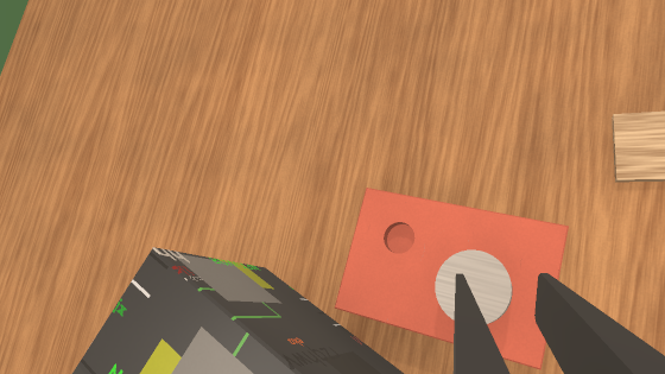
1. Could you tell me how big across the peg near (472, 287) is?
about 2.5 cm
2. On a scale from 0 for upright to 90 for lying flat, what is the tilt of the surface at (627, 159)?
about 90°
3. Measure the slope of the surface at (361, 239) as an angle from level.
about 0°
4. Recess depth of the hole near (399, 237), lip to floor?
about 0.5 cm
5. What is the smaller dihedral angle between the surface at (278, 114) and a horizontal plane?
about 0°
